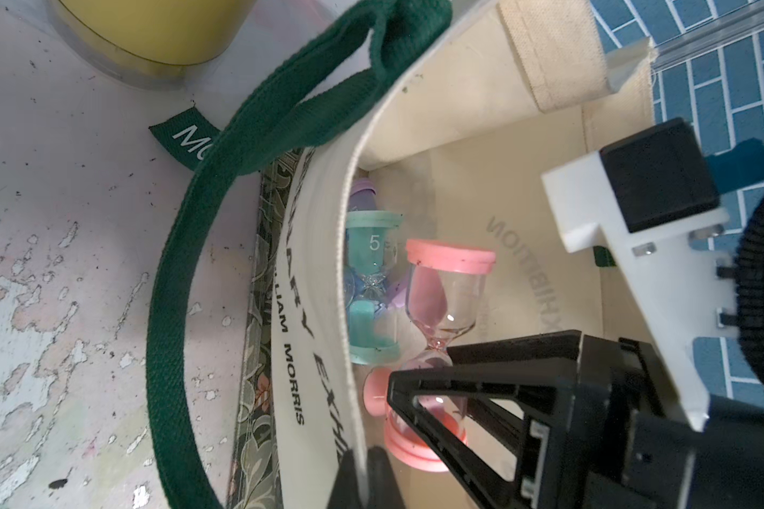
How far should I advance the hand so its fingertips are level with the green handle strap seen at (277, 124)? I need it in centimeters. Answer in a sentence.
The green handle strap seen at (277, 124) lies ahead of the gripper tips, along the gripper axis, by 5.9 centimeters.
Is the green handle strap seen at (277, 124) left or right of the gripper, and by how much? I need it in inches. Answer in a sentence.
The off-center distance of the green handle strap seen at (277, 124) from the gripper centerline is 1.2 inches left.
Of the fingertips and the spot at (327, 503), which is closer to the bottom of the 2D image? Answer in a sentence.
The spot at (327, 503) is nearer the bottom of the 2D image than the fingertips.
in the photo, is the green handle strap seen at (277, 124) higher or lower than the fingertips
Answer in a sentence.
In the photo, the green handle strap seen at (277, 124) appears higher than the fingertips.
